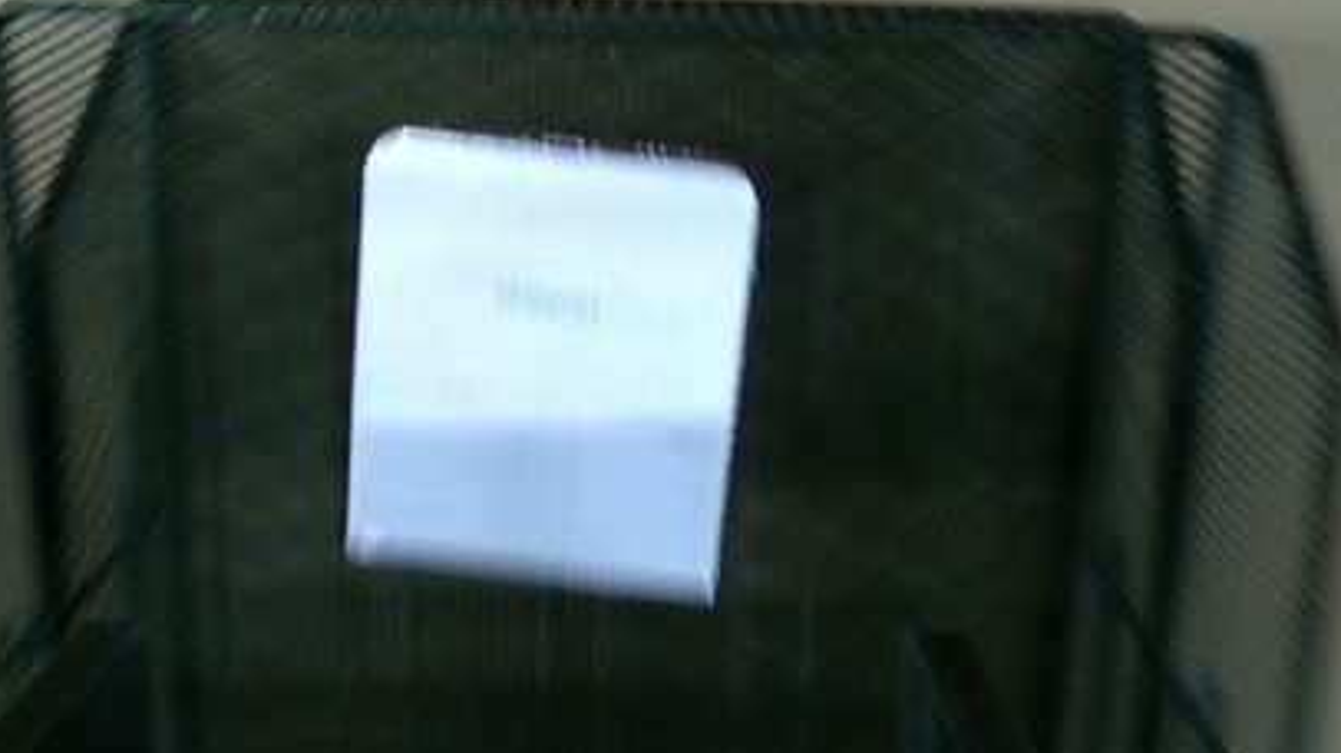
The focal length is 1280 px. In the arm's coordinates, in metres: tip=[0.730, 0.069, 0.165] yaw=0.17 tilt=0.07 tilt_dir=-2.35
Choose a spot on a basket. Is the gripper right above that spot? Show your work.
Basket: at (619, 11)
Spot straight below the gripper: (586, 436)
Error right in the picture: about 0.004 m
Error up in the picture: about 0.081 m
Picture right, in the arm's axes = (cos(yaw), sin(yaw)) = (cos(0.17), sin(0.17)) = (0.986, 0.169)
Picture up, in the arm's axes = (-sin(yaw), cos(yaw)) = (-0.169, 0.986)
Move = error right * picture right + error up * picture up = 0.004 * (0.986, 0.169) + 0.081 * (-0.169, 0.986) = (-0.010, 0.081) m
Target = tip + move = (0.730, 0.069) + (-0.010, 0.081) = (0.720, 0.150) m
Length of the move = sqrt((-0.010)^2 + 0.081^2) = 0.082 m
Lined up (within 0.02 m)? 0.082 >= 0.02, so no
